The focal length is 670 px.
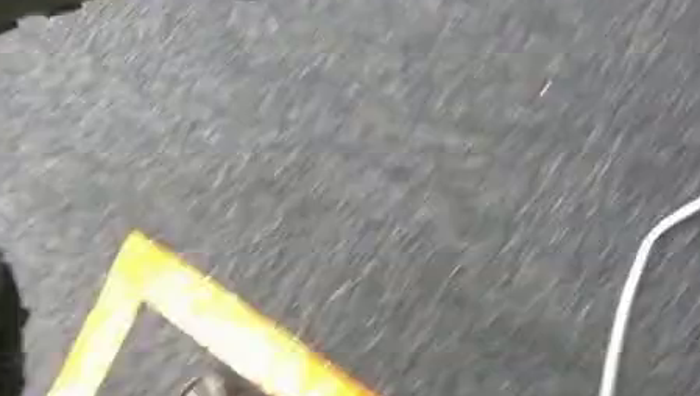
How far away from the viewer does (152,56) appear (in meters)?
0.949

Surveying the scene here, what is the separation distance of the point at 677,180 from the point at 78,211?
2.547 ft

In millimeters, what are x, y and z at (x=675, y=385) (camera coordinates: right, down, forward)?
(342, 197, 684)

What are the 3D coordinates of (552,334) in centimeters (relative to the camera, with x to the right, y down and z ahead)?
(22.5, 15.2, 73.2)

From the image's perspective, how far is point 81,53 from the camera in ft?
3.240

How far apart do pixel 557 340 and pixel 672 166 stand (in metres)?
0.229

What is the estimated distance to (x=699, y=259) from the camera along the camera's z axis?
69.3cm

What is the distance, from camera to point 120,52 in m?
0.967

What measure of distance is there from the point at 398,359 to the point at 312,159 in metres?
0.269

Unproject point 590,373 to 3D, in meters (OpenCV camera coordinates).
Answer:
(0.262, 0.191, 0.715)

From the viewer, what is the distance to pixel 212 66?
917mm

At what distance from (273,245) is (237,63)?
0.831ft

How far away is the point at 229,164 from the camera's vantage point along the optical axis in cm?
88.6

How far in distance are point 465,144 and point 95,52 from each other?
55.9 cm

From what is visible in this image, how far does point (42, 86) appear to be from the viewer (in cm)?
100.1

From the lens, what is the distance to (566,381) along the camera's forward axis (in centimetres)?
72.1

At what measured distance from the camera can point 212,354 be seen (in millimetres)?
868

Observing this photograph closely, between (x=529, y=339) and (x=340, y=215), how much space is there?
267mm
